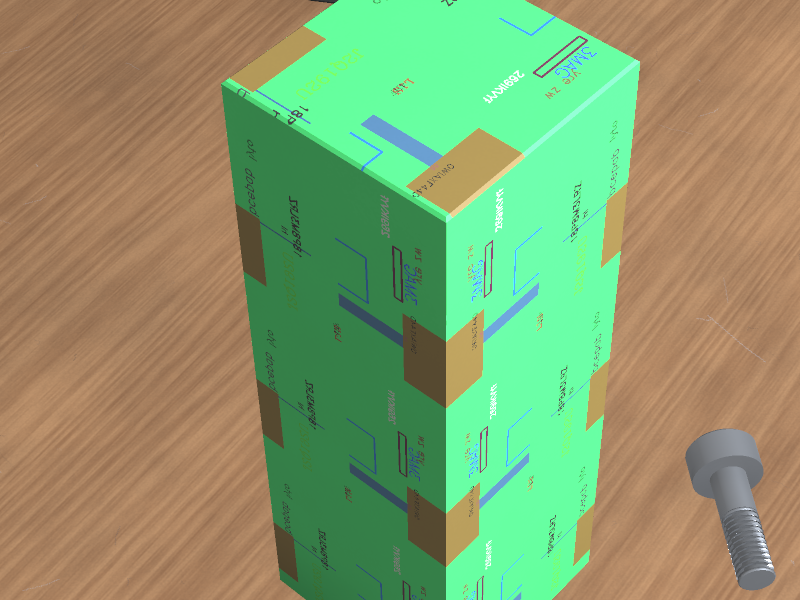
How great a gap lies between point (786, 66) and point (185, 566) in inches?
12.58

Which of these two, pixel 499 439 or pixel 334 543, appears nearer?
pixel 499 439

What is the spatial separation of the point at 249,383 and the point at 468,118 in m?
0.236

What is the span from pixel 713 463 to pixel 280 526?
137 millimetres

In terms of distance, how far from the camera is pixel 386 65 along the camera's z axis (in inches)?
16.67

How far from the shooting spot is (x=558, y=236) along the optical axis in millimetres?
437

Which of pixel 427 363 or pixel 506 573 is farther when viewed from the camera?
pixel 506 573

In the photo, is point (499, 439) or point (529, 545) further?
point (529, 545)

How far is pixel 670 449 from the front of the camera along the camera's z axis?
1.986ft

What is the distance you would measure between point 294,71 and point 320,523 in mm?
156

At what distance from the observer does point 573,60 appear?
423 millimetres

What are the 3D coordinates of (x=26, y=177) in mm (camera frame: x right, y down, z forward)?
(-141, -46, 696)

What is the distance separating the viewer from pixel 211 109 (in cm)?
71.9

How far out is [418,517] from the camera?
1.579 feet

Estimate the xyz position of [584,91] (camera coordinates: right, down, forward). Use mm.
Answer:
(42, -47, 416)

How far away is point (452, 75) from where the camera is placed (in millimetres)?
421

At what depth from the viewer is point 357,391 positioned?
0.464 m
